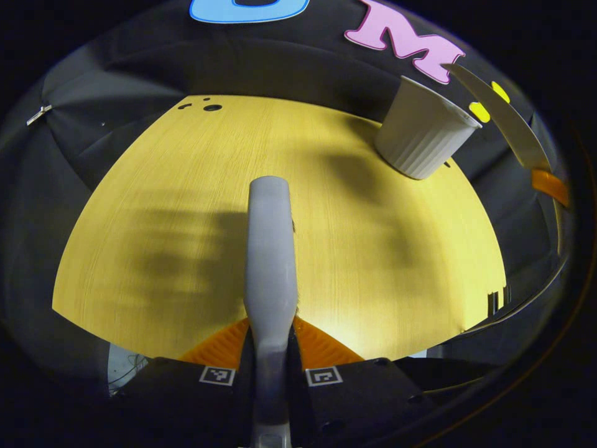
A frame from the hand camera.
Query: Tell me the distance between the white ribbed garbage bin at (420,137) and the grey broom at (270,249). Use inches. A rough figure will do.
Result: Looks like 16 inches.
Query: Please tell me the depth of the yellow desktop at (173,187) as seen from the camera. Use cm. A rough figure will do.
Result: 27 centimetres from the camera.
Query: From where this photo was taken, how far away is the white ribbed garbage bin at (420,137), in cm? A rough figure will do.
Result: 32 centimetres or so.
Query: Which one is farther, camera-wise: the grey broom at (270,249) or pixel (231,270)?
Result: Pixel (231,270) is the more distant one.
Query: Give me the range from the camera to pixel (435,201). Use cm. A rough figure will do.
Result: 39 centimetres.
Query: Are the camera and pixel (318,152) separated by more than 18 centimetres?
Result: yep
